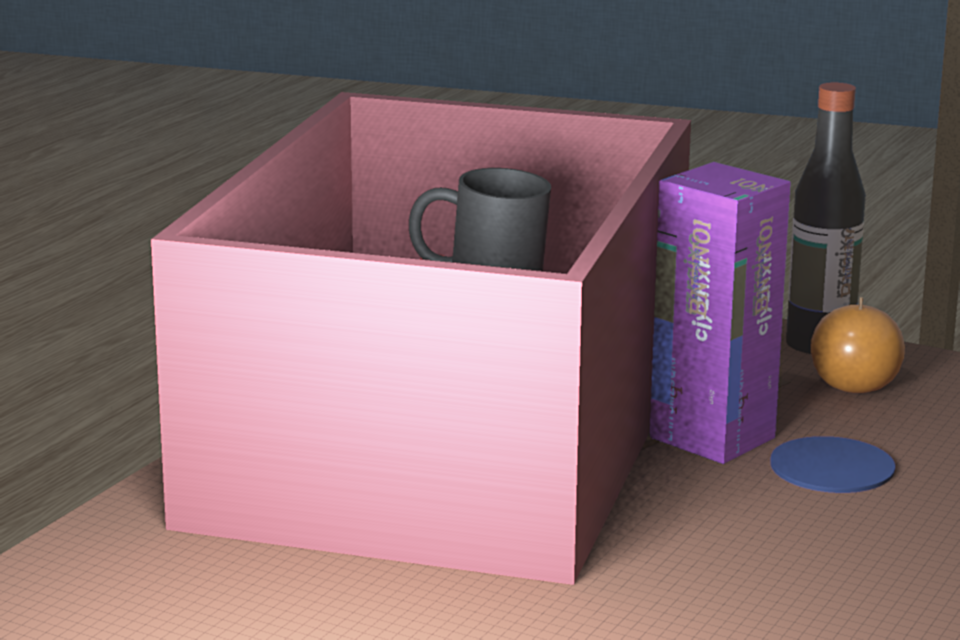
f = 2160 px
Given the mug @ 491,219 and pixel 869,245, return the one closer to the camera. the mug @ 491,219
How far off is the mug @ 491,219 from pixel 552,306? 0.20 m
Depth of the coaster @ 832,464 from the viewer? 1.65 m
